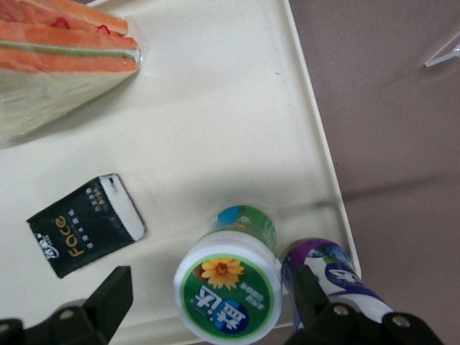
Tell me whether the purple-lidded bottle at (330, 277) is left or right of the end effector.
right
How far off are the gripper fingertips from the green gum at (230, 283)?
approx. 2.1 cm
